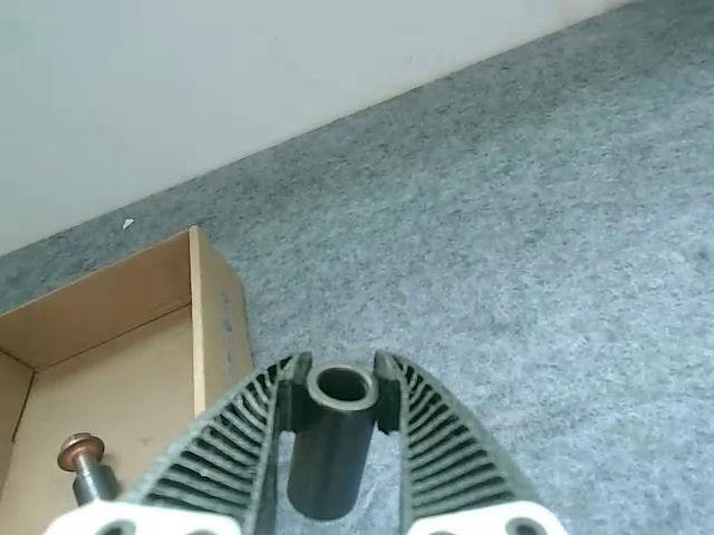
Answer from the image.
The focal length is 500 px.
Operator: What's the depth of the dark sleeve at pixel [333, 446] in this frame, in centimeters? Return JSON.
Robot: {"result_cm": 11.4}
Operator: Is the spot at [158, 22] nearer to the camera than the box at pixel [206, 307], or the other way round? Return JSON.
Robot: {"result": "box at pixel [206, 307]"}
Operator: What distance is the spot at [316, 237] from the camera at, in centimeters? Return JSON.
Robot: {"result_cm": 33.1}
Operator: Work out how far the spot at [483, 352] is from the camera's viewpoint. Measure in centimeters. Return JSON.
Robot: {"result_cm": 23.4}
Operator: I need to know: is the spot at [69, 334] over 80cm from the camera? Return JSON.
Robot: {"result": false}
